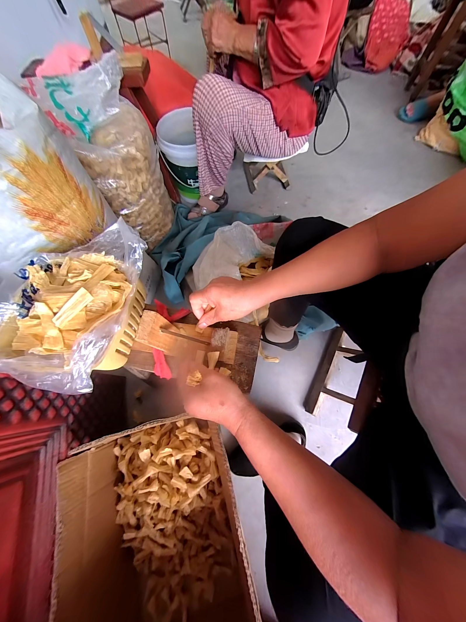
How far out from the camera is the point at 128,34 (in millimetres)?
1447

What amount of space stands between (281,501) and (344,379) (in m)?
0.552

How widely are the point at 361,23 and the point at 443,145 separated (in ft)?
3.450

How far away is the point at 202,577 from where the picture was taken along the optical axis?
492mm

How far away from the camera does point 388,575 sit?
166 mm

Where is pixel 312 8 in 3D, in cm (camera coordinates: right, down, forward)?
(17.8, -68.0, 45.0)

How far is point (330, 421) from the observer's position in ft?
2.106

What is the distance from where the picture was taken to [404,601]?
15.7 centimetres

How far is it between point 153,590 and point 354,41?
2.868m

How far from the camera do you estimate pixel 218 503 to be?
1.484 ft

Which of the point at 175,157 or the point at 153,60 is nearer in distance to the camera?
the point at 175,157

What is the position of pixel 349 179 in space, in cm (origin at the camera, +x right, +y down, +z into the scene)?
(58.9, -66.9, 101.7)

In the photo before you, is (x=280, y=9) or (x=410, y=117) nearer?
(x=280, y=9)

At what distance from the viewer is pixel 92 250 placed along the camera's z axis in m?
0.358

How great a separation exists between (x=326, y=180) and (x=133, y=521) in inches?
58.30

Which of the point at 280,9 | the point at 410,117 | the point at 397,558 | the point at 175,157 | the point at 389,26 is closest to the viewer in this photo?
the point at 397,558

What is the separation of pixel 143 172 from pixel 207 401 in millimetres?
713

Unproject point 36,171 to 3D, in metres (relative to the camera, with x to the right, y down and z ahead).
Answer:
(-0.328, -0.234, 0.335)

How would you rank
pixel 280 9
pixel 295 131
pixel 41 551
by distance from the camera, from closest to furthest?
pixel 41 551
pixel 280 9
pixel 295 131

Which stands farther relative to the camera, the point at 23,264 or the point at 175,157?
the point at 175,157

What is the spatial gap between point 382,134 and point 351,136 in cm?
19.6

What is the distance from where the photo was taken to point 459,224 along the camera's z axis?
218 millimetres

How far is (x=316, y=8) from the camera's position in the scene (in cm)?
45.7
